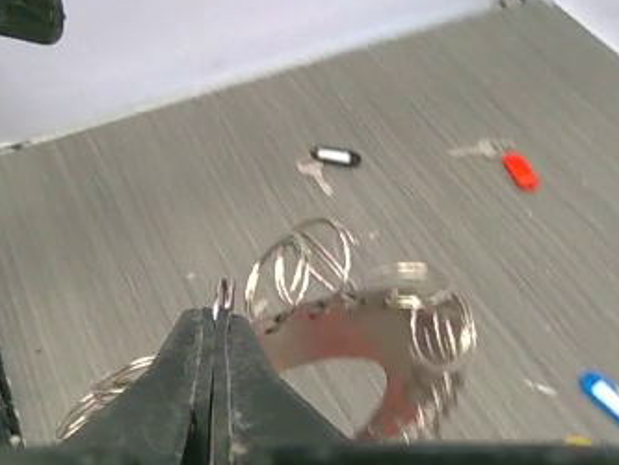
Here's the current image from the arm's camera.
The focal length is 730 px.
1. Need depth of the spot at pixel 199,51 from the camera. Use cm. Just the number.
80.9
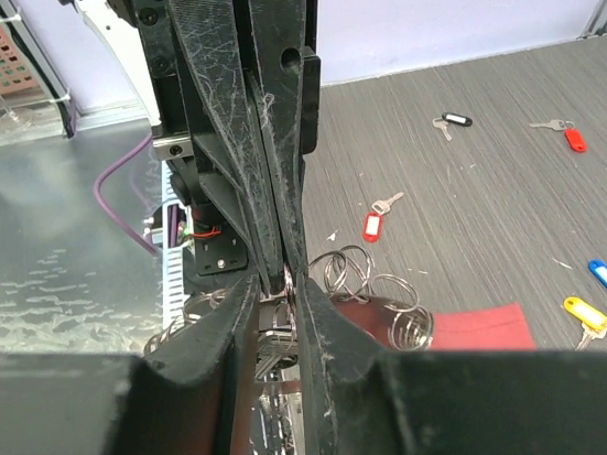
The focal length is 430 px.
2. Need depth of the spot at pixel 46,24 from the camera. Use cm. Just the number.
65.3
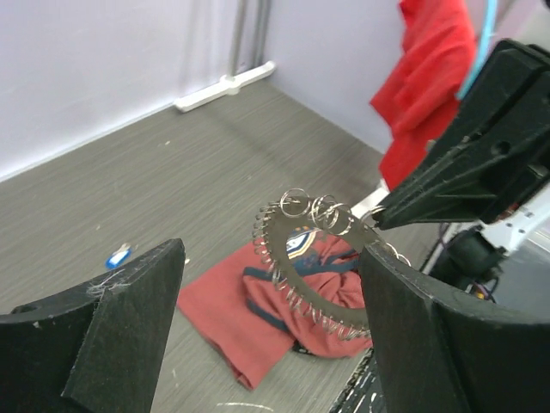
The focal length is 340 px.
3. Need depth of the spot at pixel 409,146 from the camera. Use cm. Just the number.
57.4
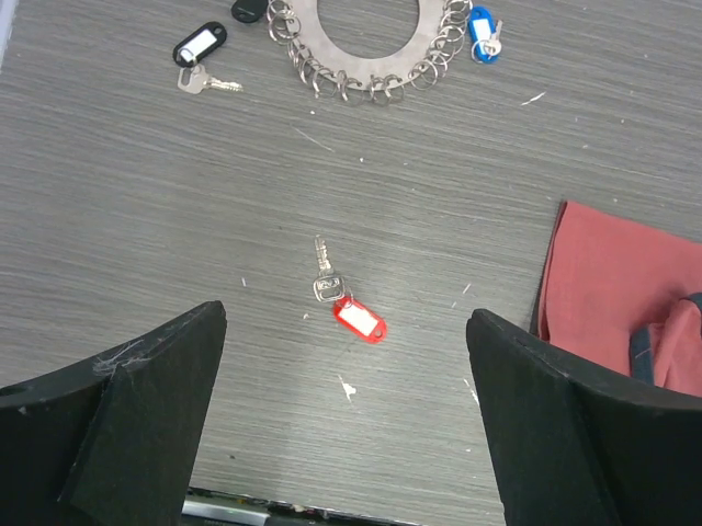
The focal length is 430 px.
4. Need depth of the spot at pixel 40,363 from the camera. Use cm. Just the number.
33.1
